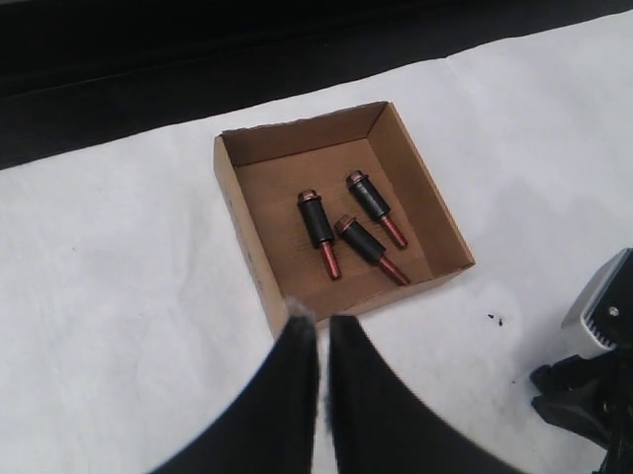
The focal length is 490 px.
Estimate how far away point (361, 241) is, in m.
0.381
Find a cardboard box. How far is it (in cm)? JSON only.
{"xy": [277, 182], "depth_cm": 40.3}
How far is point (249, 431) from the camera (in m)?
0.070
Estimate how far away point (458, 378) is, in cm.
36.5
